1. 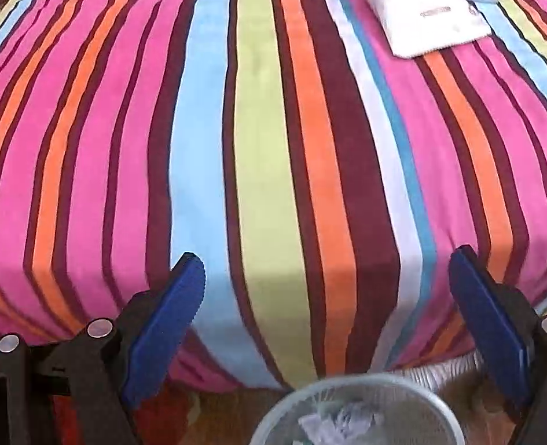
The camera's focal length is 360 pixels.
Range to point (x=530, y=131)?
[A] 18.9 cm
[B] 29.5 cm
A
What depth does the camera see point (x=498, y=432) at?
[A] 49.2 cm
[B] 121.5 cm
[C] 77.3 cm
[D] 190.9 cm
A
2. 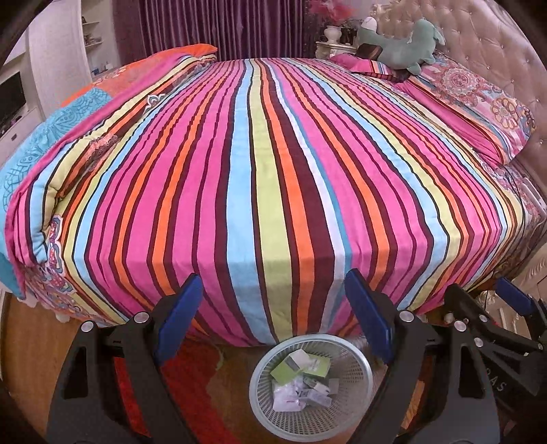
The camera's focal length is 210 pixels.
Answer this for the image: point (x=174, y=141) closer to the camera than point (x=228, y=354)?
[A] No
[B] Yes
B
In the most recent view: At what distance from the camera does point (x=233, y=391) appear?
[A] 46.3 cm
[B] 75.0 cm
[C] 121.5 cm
A
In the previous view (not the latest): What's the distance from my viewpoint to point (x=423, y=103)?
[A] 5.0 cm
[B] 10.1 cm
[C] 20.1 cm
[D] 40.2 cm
C
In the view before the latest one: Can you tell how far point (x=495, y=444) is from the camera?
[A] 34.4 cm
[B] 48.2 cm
B
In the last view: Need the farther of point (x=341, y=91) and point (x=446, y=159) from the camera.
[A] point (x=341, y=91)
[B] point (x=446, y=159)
A
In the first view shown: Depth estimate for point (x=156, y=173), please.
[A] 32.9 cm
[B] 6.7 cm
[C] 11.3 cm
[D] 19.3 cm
D
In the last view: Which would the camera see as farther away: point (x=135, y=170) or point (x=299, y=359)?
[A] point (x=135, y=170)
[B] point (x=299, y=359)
B
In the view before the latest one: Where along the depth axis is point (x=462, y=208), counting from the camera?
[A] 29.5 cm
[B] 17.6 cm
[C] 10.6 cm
B
